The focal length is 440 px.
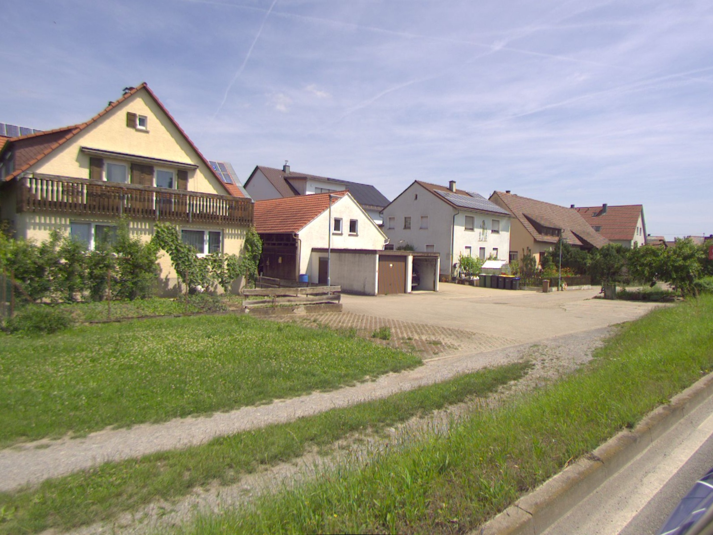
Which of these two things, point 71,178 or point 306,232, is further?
point 306,232

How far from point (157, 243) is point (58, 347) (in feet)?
34.0

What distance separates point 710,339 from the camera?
25.4 feet

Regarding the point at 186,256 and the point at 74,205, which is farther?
the point at 186,256

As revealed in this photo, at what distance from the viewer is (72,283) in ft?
49.6

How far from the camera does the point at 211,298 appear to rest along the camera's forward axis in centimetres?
1733

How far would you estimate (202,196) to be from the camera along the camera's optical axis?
22.2 m

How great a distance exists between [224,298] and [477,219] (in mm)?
29544

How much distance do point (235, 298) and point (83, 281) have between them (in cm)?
535

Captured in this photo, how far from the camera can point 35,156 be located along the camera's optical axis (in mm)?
17273

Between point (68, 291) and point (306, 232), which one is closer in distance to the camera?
point (68, 291)

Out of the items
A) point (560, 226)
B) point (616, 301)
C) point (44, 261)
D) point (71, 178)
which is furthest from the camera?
point (560, 226)

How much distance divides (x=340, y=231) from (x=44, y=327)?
22.3 meters

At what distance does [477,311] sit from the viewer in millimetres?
17605

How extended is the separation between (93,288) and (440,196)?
30.8 metres

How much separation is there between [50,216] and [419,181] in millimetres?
31954

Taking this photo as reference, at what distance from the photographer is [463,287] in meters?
35.3

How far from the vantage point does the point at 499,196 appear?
178 feet

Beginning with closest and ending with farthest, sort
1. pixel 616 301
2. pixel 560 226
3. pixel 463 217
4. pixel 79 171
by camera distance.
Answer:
pixel 79 171 → pixel 616 301 → pixel 463 217 → pixel 560 226

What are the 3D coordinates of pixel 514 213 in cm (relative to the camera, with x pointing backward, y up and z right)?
(-5284, 623, 1887)

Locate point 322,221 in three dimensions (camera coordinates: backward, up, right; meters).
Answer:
(-29.63, 2.99, -2.28)

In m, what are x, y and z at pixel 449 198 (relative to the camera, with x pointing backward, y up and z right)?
(-40.51, 6.11, 8.55)

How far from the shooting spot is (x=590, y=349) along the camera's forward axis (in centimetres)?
1005
